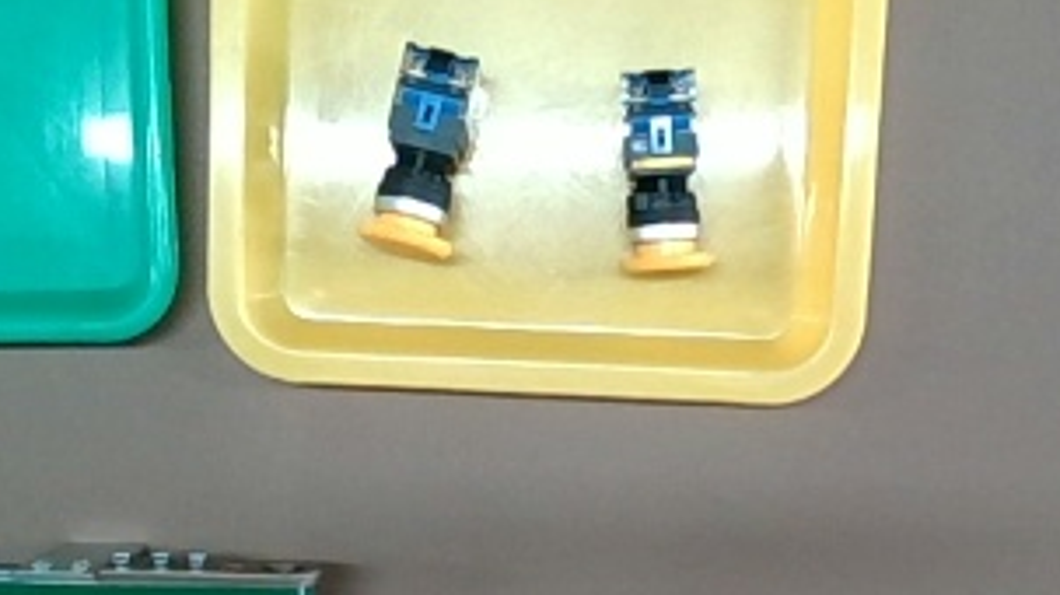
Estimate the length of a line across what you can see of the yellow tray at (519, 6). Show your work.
Real size ~ 26.3 cm
Edge pixels: (216, 1), (884, 13)
Size in pixels = sqrt((884 - 216)**2 + (13 - 1)**2) = 668 px
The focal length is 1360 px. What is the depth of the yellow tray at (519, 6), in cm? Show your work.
Depth = focal length * real size / size in pixels = 1360 * 26.3 / 668 = 53.5 cm
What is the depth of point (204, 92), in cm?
55.4
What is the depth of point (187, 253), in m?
0.565
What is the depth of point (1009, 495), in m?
0.585
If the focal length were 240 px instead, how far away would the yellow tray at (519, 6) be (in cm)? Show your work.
Depth = focal length * real size / size in pixels = 240 * 26.3 / 668 = 9.4 cm
